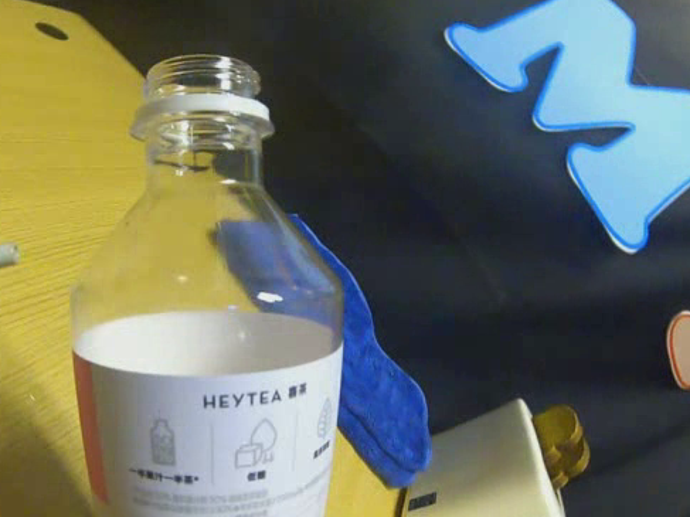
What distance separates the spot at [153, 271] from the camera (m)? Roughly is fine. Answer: 0.07 m
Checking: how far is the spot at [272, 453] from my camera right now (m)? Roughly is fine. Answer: 0.07 m
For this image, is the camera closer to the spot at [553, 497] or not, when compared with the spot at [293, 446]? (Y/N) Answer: N
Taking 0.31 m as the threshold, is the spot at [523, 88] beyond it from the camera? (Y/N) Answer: Y
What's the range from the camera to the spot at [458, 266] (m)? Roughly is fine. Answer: 0.50 m
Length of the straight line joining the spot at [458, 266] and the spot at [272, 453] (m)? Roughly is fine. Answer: 0.45 m
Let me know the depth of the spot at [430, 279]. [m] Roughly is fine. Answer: 0.51 m
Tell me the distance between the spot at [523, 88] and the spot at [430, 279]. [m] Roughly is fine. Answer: 0.28 m
